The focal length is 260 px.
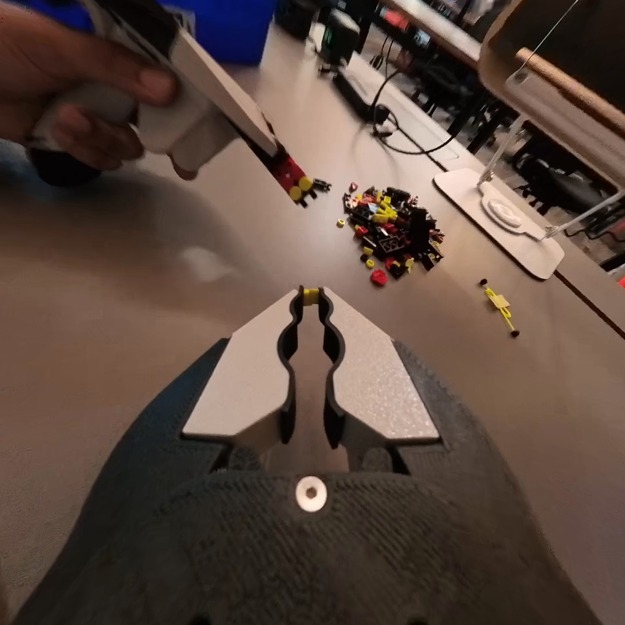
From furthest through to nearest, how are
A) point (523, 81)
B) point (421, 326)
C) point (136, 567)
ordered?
1. point (523, 81)
2. point (421, 326)
3. point (136, 567)

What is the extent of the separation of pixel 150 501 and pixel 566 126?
0.448m

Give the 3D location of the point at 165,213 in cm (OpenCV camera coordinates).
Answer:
(-11.6, -7.8, 20.7)

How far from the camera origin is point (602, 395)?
282 mm

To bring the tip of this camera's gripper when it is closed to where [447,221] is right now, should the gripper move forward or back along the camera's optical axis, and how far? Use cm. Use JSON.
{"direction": "forward", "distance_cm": 21.3}

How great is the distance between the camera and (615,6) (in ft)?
0.832

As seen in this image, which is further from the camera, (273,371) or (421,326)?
(421,326)

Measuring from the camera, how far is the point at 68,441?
12.2cm

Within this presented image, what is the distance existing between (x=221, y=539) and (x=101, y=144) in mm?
219

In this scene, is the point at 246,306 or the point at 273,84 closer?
the point at 246,306

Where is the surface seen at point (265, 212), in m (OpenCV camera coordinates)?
(-0.044, -0.094, 0.247)

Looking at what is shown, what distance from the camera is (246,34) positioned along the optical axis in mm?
364

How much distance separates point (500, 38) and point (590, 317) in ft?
1.212

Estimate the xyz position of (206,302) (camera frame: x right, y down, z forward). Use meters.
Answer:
(-0.073, -0.007, 0.181)

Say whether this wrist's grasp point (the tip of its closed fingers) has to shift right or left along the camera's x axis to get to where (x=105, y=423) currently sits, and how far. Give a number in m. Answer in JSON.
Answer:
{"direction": "left", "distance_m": 0.102}

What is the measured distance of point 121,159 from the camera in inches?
7.08

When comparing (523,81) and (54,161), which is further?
(523,81)

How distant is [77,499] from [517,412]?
0.991 ft

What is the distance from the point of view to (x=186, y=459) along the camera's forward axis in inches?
2.32

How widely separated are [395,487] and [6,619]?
15.1cm

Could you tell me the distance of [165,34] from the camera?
4.93 inches

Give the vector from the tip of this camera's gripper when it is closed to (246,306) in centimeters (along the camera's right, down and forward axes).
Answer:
(-4.8, 1.0, 3.7)

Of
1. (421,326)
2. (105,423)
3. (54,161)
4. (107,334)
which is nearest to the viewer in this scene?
(105,423)

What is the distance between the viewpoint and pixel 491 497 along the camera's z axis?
0.053 metres

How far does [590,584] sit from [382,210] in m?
0.335

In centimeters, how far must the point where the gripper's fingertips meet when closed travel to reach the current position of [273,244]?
9.5

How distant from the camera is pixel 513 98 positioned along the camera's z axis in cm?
30.5
